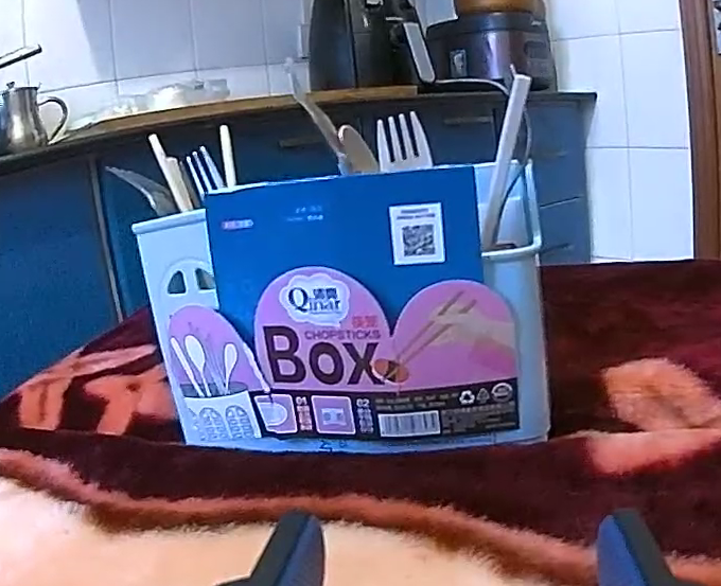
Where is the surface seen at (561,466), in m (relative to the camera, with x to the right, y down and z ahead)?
(0.078, 0.068, 0.240)

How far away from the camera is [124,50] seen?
127.3 centimetres

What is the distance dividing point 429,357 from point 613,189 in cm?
148.4

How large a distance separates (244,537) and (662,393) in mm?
214

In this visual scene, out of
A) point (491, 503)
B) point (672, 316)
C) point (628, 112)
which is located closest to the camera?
point (491, 503)

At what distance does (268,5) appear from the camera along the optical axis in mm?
1498

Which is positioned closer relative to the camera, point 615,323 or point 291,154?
point 615,323

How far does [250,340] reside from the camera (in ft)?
0.948

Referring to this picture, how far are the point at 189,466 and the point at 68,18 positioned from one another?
48.35 inches

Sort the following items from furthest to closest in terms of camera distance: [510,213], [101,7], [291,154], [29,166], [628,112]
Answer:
[628,112] → [101,7] → [291,154] → [29,166] → [510,213]

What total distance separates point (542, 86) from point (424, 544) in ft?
4.934

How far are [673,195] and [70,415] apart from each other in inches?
58.01

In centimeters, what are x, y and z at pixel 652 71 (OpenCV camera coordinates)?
(69.5, -56.4, 142.1)

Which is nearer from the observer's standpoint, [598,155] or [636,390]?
[636,390]

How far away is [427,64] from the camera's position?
1.313 metres

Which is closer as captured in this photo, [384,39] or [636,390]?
[636,390]

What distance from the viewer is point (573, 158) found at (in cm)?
155.9

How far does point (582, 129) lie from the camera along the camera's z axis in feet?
5.178

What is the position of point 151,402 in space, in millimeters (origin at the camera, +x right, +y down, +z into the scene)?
(-134, 66, 394)

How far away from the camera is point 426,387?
0.269 meters

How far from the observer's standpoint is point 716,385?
0.965ft

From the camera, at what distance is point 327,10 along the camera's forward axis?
134.8cm

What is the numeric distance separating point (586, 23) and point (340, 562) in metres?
1.634
